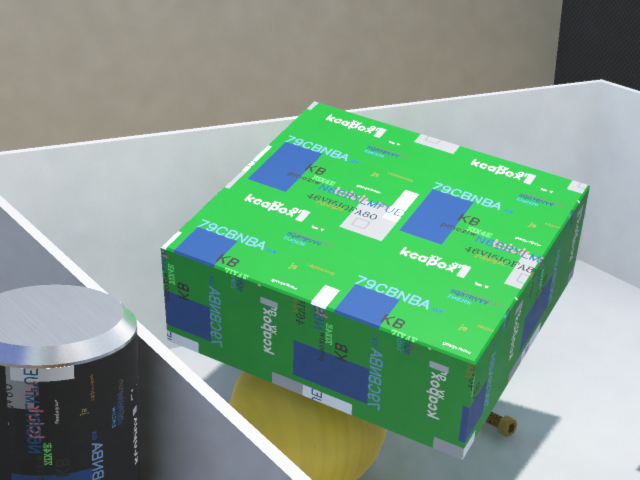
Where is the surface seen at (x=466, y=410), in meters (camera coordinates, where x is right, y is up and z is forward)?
(0.052, -0.061, 0.440)

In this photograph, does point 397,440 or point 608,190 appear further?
point 608,190

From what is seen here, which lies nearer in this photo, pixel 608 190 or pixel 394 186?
pixel 394 186

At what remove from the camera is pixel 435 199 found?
1.640 feet

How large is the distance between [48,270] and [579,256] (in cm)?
42.8

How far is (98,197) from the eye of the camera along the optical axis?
23.53 inches

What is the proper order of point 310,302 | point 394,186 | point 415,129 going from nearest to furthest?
point 310,302 → point 394,186 → point 415,129

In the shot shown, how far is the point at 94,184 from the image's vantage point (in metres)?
0.594

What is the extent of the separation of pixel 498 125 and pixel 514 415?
0.196 m

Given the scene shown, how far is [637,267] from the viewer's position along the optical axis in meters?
0.750

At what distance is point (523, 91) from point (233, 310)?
0.313m

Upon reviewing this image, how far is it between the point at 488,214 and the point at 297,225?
0.252ft

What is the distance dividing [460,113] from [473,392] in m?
0.294

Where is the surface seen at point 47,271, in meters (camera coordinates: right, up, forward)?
(-0.102, -0.012, 0.460)

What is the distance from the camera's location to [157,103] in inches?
136.37

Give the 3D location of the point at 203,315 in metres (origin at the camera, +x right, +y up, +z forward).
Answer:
(-0.046, -0.030, 0.483)

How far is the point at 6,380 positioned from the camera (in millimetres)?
349

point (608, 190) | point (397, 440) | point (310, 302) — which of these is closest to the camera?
point (310, 302)

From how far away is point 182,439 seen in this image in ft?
1.223

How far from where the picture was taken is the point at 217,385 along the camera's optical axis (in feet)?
2.007

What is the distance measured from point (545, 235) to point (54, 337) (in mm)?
211

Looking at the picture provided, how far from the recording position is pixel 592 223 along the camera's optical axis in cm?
77.8

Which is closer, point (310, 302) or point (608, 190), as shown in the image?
point (310, 302)
